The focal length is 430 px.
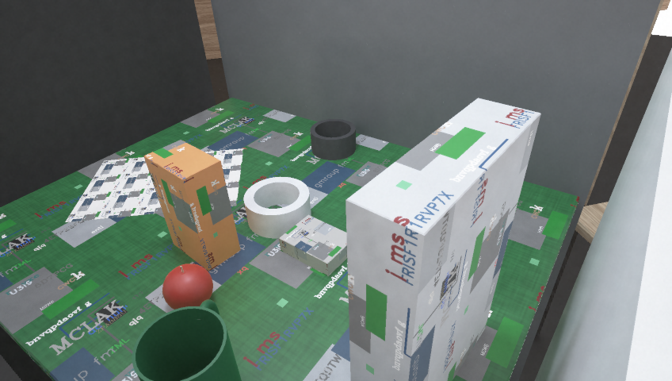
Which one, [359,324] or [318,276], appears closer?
[359,324]

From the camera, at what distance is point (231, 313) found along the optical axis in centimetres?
57.6

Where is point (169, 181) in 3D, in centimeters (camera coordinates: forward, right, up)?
(57.6, -22.3, 1.2)

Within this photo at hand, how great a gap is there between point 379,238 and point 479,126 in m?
0.146

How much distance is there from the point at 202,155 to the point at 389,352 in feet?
1.261

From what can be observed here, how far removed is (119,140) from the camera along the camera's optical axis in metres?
1.055

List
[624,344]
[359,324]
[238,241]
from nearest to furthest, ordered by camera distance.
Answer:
[624,344] → [359,324] → [238,241]

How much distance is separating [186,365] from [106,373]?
10.4 cm

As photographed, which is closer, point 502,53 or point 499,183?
point 499,183

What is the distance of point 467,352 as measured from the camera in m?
0.497

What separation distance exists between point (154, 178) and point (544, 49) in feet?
2.048

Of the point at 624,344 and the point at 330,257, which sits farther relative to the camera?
the point at 330,257

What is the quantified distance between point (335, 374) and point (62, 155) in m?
0.815

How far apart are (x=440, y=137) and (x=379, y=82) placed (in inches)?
22.39

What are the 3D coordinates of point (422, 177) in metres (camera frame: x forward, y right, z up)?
(0.295, 0.060, 0.009)

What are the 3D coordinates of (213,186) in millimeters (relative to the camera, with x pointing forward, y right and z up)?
(587, -168, 6)

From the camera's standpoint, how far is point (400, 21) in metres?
0.789

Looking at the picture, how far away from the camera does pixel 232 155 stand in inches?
36.15

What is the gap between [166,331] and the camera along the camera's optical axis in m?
0.449

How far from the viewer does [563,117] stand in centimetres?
70.8

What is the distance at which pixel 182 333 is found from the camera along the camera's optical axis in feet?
1.523

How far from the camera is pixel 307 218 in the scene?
2.268ft

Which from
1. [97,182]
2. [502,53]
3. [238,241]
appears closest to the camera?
[238,241]
